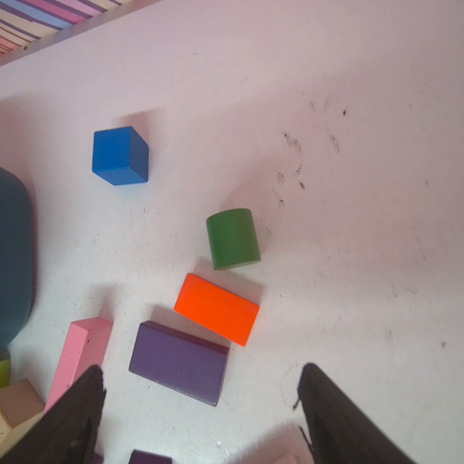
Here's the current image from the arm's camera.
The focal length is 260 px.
Question: If a card slides sideways across the lens and the pink bar @ (x=83, y=350) is still visible after the orange block @ (x=217, y=309) is hidden, which side did the card come from, right or left?
Answer: right

Question: If I put my fingers on the right side of the purple oblong bar @ (x=180, y=361), from the camera's view, are they between the purple oblong bar @ (x=180, y=361) and the pink bar @ (x=83, y=350)?
Answer: no

